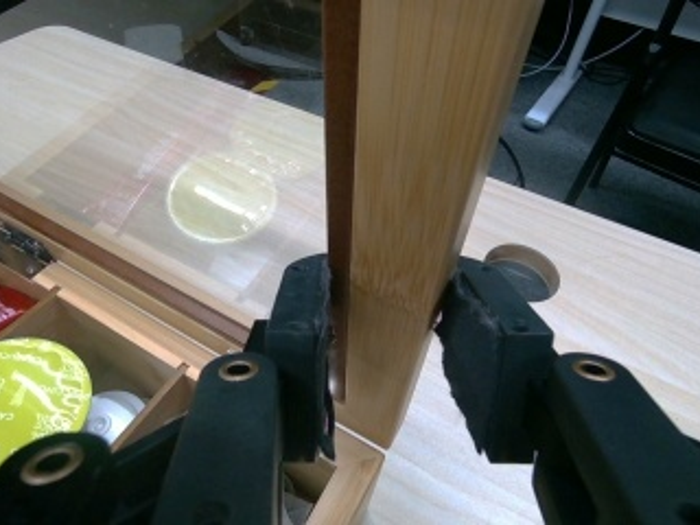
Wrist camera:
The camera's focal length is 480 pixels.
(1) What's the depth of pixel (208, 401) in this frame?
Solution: 6.1 cm
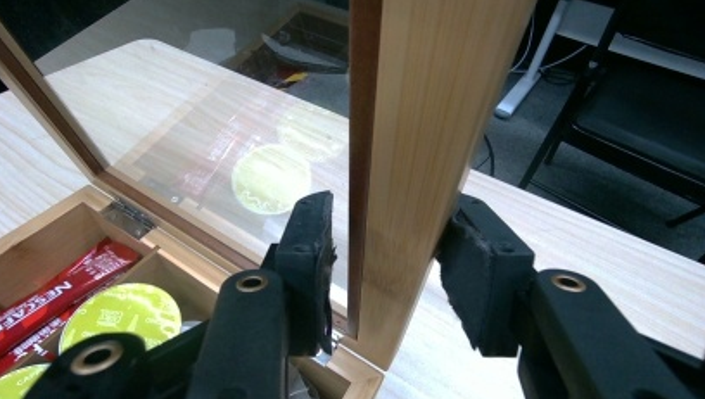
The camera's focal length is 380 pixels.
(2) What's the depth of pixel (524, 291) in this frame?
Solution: 7.1 cm
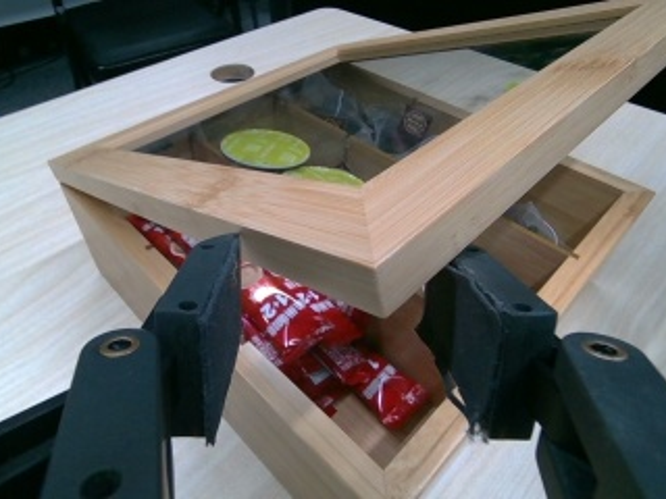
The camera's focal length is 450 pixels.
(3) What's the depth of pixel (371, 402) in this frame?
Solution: 22.3 cm
